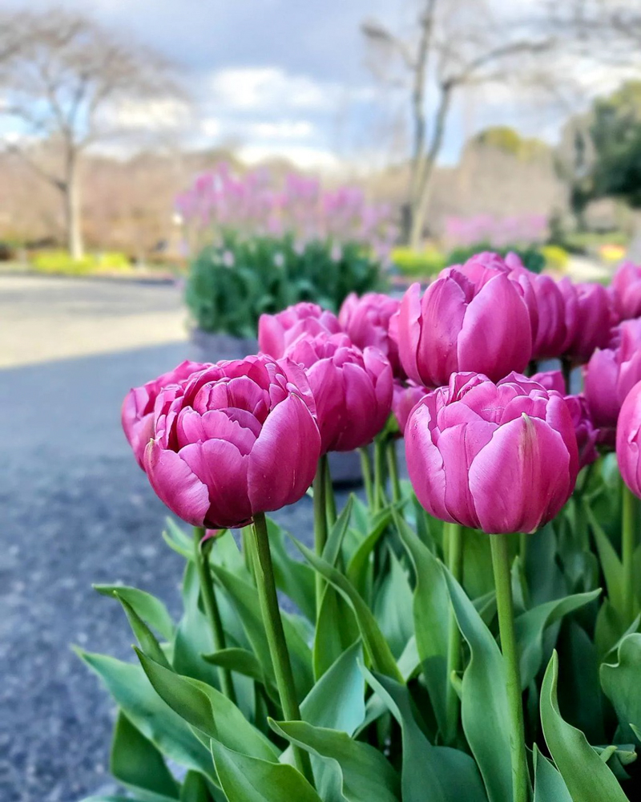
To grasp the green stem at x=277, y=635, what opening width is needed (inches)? 0.3
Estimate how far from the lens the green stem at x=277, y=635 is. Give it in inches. 20.4
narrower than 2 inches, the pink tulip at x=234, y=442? no
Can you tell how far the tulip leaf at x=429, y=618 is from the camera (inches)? 24.7
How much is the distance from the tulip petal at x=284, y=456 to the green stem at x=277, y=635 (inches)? 3.5
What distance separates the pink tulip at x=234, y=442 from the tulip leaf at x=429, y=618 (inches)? 7.9
